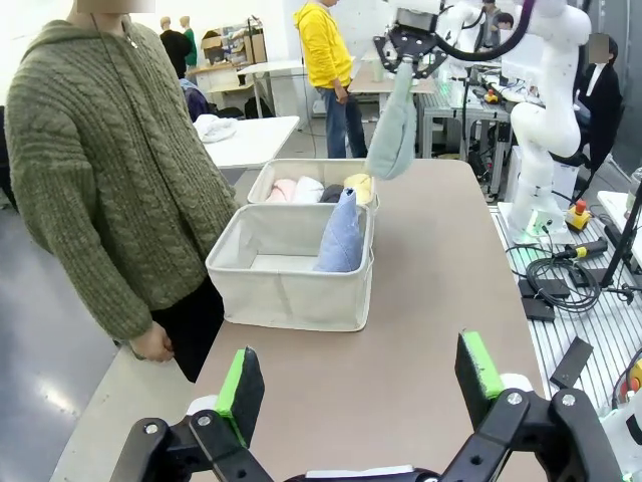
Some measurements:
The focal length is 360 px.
Tell me the distance from the camera to the spot at pixel (161, 312). Use a full sentence.
Answer: From the viewpoint of this photo, the spot at pixel (161, 312) is 721 mm away.
The white roll located at (308, 187): more than 520 mm from the lens or not? Return a boolean.
Answer: true
Between the pink roll located at (283, 190) and the spot at pixel (153, 175), which is at greater depth? Use a full sentence.
Answer: As for the pink roll located at (283, 190) and the spot at pixel (153, 175), the farther away is the pink roll located at (283, 190).
Which one is closer up, the spot at pixel (353, 36) or the spot at pixel (71, 225)? Use a full sentence.
Answer: Between the spot at pixel (353, 36) and the spot at pixel (71, 225), the one more in the foreground is the spot at pixel (71, 225).
Guess how far the spot at pixel (210, 42) is from the lens. Use a full sentence.
Answer: The distance between the lens and the spot at pixel (210, 42) is 4071 mm.
How far back from the lens is the spot at pixel (215, 16)? Use a full sentence.
Answer: The spot at pixel (215, 16) is at a depth of 3882 mm.
Depth reading at the spot at pixel (278, 267)? Use a full sentence.
Answer: Looking through the camera, the spot at pixel (278, 267) is about 800 mm away.
